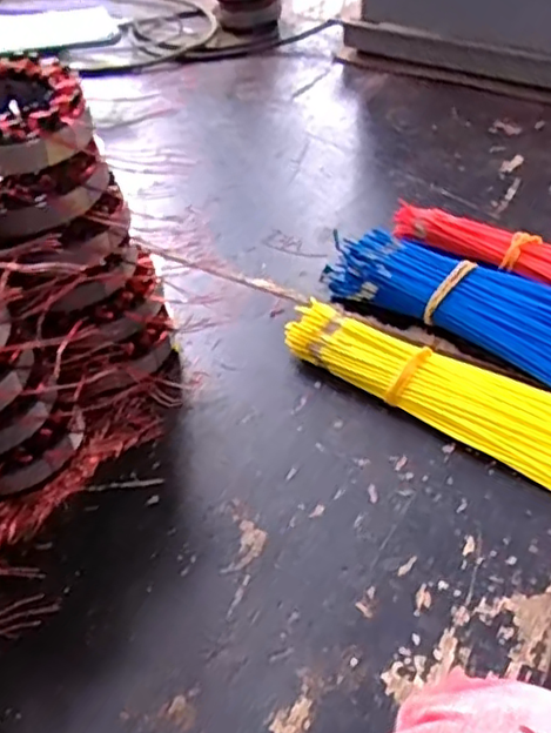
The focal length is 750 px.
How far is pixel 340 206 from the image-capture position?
0.672m

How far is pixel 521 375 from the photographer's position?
0.491 m

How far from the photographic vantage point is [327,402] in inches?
19.12

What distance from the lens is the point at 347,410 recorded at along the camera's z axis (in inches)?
18.84

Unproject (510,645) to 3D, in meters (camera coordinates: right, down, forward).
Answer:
(0.114, 0.136, 0.355)

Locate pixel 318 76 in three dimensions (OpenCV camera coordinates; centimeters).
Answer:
(5.3, -34.6, 89.8)

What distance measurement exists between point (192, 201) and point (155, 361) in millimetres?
221

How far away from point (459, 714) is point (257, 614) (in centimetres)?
14.5

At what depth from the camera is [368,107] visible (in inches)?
32.04

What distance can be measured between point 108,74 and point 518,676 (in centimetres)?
78.3

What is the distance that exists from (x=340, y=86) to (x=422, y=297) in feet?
1.465

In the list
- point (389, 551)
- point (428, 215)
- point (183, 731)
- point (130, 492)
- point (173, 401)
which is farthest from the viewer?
point (428, 215)

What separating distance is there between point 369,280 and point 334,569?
0.739 ft

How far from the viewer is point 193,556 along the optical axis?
40.8 cm

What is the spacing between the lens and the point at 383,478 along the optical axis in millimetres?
439

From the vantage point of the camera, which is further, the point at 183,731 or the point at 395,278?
the point at 395,278

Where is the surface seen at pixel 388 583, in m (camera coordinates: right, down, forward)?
(0.059, 0.113, 0.385)

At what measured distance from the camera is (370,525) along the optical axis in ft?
1.356

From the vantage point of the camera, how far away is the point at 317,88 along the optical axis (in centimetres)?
87.7

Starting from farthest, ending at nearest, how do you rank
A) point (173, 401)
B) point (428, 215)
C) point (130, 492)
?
point (428, 215)
point (173, 401)
point (130, 492)

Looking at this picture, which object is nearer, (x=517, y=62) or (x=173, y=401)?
(x=173, y=401)

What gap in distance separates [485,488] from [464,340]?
0.404 ft

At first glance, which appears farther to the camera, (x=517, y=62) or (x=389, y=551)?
(x=517, y=62)
